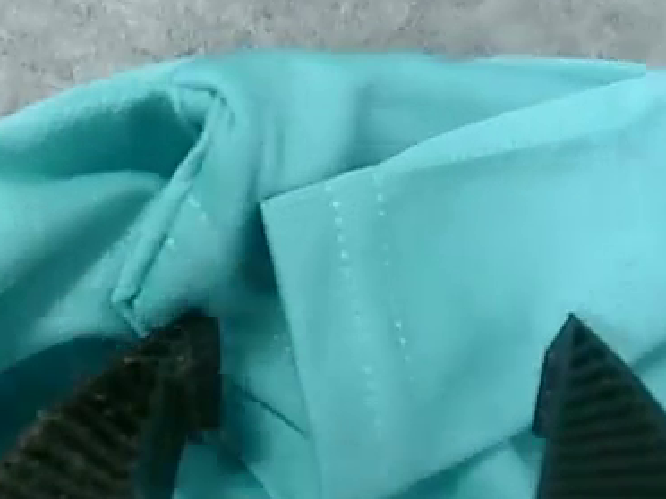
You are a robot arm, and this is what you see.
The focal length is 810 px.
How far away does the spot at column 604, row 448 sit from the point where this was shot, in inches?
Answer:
Approximately 4in.
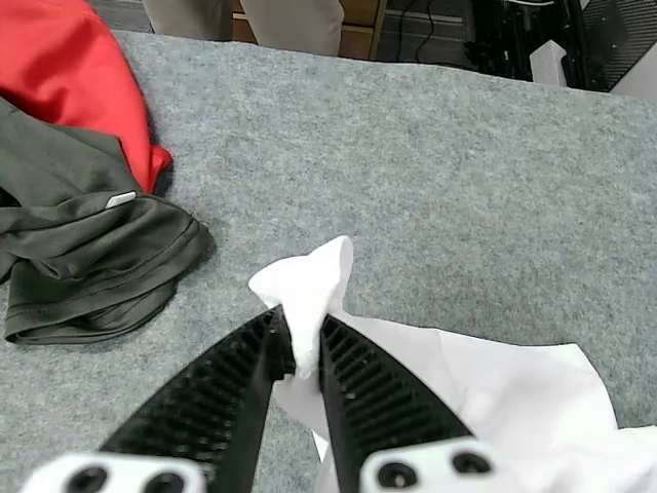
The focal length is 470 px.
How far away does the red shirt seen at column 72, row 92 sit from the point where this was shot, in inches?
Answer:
Approximately 14in.
